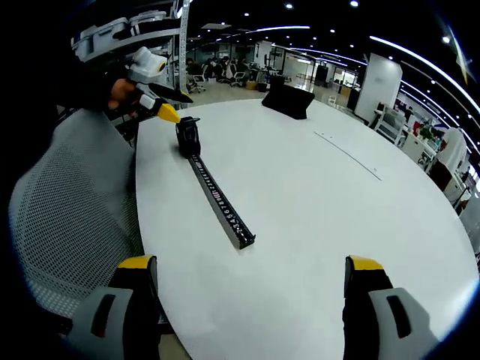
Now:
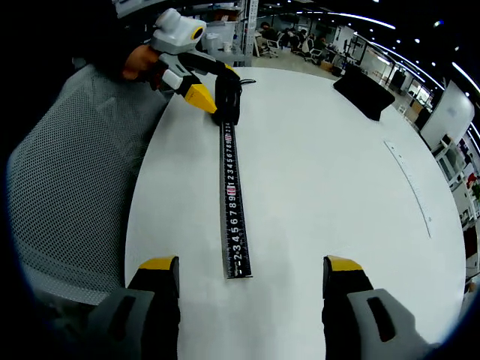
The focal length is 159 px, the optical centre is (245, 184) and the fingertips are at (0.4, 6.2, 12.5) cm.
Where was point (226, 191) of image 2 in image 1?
[213, 197]
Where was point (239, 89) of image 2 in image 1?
[195, 126]
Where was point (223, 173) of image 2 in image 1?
[206, 186]
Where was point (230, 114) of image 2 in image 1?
[194, 148]
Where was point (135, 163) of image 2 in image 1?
[127, 207]
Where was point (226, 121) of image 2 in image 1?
[192, 154]
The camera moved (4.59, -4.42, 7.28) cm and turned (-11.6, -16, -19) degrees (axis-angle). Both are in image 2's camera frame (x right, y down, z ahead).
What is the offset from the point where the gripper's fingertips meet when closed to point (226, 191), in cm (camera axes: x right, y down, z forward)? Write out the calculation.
In image 1: (213, 197)
Lens distortion: small
Corrected for the turn = (213, 197) rotated by (11.6, 16, 19) degrees = (260, 161)
Disparity in x = 260 - 226 = 34 px
Pixels from centre = 260 - 245 = 15 px
Depth = (focal length * move right - pixels from centre * move ahead) / disparity = (159 * 4.59 - 15 * 7.28) / 34 = (729.81 - 109.2) / 34 = 620.61 / 34 = 18.3 cm
Right of the camera = (x - centre x) * depth / focal length = (226 - 245) * 18.3 / 159 = -2.2 cm
Down from the camera = (y - centre y) * depth / focal length = (191 - 184) * 18.3 / 159 = 0.8 cm
Offset = (right, down, depth) - fingertips = (-2.2, 0.8, 18.3) - (0.4, 6.2, 12.5) = (-2.6, -5.4, 5.8) cm
If I closed now, would that point be between the fingertips? no
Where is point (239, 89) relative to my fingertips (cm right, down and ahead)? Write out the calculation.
In image 1: (195, 126)
Lens distortion: too large to triangulate
Estimated depth ~ 24.0 cm
Right of the camera ~ -1.0 cm
Down from the camera ~ -16.3 cm
Offset = (right, down, depth) - fingertips = (-1.0, -16.3, 24.0) - (0.4, 6.2, 12.5) = (-1.4, -22.5, 11.5) cm
If I closed now, would that point be between the fingertips? no
